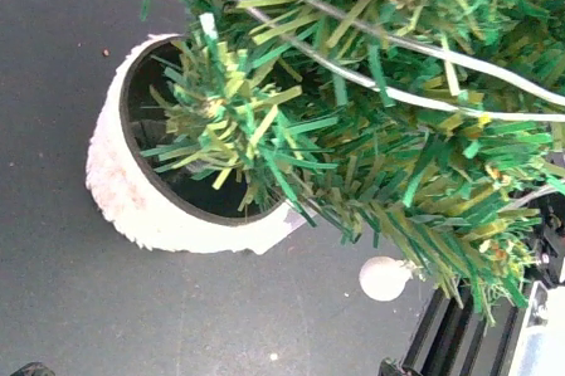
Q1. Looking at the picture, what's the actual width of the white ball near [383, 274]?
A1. around 1.6 cm

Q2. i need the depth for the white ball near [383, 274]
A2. around 17.0 cm

